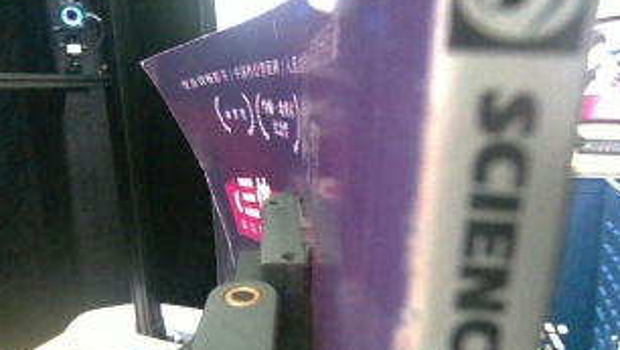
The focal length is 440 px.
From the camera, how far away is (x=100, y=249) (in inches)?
61.57

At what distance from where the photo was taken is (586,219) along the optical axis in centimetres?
37.8

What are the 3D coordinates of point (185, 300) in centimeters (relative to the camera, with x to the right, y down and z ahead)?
(-49.6, 50.0, 169.9)

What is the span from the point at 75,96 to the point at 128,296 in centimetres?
77.9

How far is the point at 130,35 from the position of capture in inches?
59.16

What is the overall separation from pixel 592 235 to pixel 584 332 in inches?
3.47

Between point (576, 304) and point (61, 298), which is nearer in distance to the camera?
point (576, 304)

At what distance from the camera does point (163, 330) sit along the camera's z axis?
168.5 centimetres

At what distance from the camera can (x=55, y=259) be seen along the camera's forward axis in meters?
1.41

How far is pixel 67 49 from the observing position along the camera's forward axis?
1.39 m

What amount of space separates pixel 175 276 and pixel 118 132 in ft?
1.93

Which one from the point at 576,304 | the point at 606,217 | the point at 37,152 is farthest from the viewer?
the point at 37,152

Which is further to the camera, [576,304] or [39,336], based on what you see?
[39,336]

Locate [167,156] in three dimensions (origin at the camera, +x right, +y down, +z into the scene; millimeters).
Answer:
(-521, -66, 1580)

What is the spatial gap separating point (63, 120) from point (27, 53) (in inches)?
8.91

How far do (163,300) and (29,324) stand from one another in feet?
1.61

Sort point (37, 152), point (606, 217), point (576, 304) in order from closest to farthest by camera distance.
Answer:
1. point (606, 217)
2. point (576, 304)
3. point (37, 152)

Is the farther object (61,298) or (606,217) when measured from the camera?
(61,298)

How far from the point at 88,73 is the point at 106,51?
9.9 centimetres

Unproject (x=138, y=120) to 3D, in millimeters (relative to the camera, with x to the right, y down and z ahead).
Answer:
(-612, -195, 1547)

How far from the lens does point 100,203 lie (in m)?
1.55

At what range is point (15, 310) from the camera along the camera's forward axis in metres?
1.28

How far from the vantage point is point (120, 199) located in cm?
157.8
